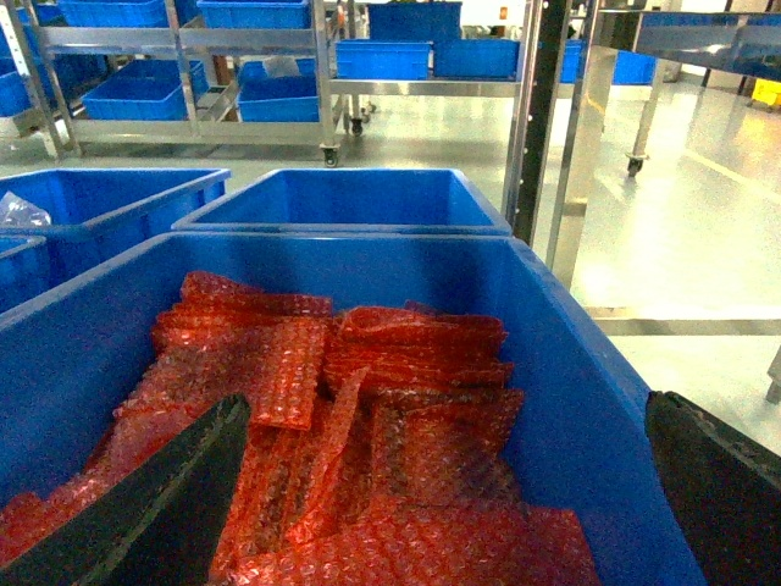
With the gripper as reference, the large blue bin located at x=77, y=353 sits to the left.
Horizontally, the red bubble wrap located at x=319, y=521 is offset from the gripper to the left.
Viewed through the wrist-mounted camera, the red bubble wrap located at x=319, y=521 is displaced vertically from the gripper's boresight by 5.6 inches down.
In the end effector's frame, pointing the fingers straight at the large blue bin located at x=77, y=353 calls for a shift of 8.9 inches left and 4.8 inches down.
